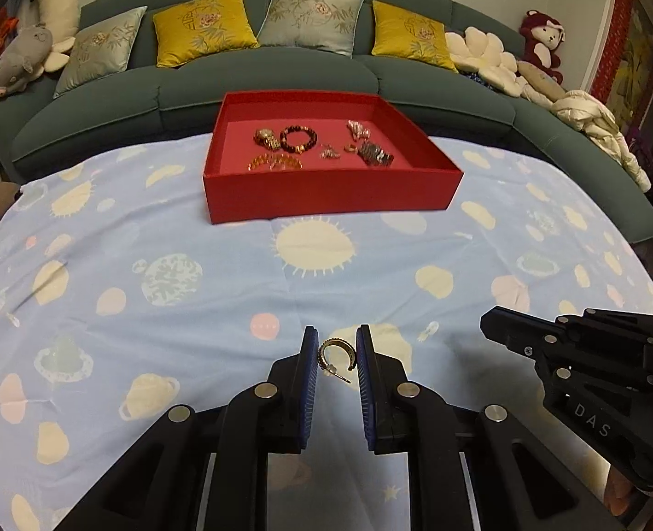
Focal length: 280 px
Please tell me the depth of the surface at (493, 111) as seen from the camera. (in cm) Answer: 90.5 cm.
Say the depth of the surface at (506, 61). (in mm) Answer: 1150 mm from the camera.
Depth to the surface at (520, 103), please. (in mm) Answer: 973 mm or so.
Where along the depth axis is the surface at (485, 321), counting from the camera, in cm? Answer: The surface at (485, 321) sits about 15.2 cm away.
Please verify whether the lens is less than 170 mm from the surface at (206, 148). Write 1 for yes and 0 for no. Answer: 0
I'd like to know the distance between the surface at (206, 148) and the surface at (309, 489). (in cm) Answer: About 36.3 cm.
